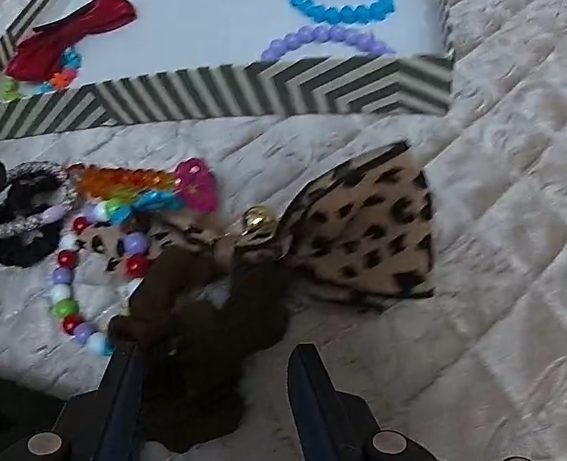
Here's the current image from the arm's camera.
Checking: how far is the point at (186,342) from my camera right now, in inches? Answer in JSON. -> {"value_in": 5}
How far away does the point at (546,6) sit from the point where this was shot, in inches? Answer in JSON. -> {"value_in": 9}
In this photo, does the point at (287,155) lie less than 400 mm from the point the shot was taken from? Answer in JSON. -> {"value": true}
